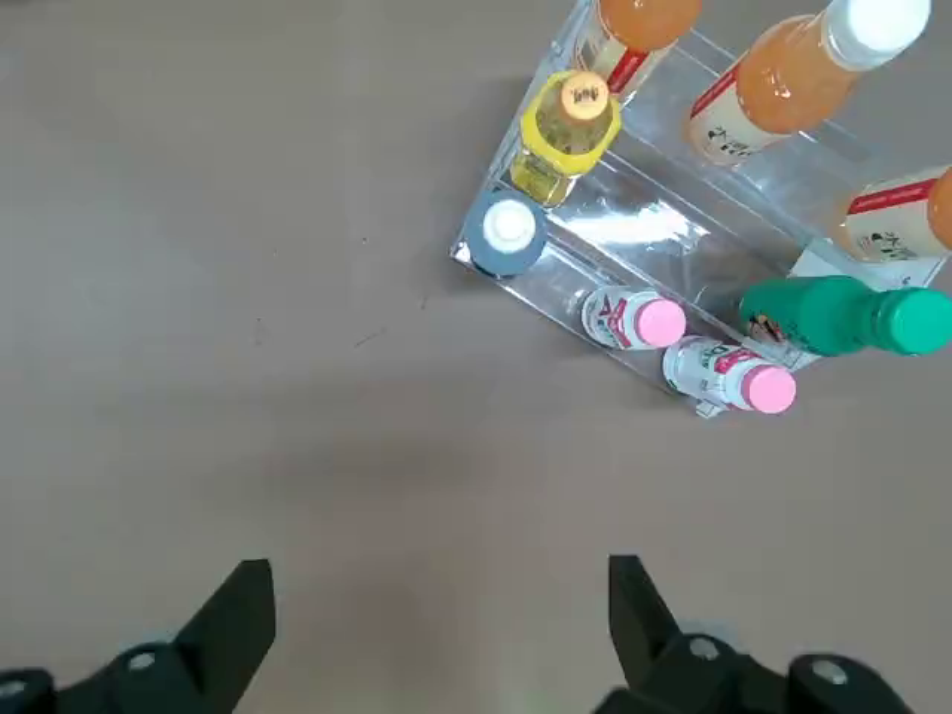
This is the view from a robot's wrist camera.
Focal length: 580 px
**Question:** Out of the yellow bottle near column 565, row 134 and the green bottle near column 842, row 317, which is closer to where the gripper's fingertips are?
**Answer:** the yellow bottle

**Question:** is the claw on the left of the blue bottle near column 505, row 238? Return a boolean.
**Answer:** true

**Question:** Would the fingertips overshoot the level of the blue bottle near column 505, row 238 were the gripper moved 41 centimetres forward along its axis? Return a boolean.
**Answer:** true

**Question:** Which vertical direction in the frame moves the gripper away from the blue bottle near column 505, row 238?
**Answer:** down

